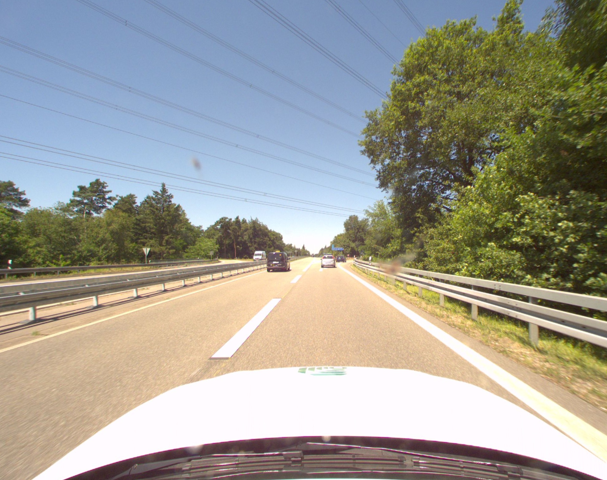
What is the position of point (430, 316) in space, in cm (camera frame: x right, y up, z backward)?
(307, -182, -701)

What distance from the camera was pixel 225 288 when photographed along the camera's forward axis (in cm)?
1430

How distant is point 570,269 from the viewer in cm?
574

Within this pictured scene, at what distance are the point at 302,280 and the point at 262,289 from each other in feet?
16.1

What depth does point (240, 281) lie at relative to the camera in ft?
59.1

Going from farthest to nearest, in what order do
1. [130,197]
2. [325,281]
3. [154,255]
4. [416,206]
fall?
[130,197], [154,255], [416,206], [325,281]

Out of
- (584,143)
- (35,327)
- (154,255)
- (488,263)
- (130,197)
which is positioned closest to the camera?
(584,143)

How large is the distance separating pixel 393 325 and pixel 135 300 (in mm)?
9183

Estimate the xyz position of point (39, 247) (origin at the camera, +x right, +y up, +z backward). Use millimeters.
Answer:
(-43411, -1362, -52376)

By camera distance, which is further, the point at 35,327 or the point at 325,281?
the point at 325,281

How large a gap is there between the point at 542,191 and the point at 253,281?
14.7 m

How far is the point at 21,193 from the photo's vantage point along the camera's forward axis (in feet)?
188

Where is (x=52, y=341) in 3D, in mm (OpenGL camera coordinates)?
(-4706, -1888, -5866)

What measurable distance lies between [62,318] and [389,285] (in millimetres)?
11642

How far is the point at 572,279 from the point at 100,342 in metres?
9.02

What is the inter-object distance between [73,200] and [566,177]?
85333 millimetres

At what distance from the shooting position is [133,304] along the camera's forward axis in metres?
9.96

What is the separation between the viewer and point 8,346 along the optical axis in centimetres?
555

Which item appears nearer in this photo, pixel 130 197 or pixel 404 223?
pixel 404 223

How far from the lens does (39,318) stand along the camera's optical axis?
7.73 meters

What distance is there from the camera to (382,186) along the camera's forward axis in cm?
2334

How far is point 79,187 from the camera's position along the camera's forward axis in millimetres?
69947

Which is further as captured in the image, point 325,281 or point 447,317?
point 325,281
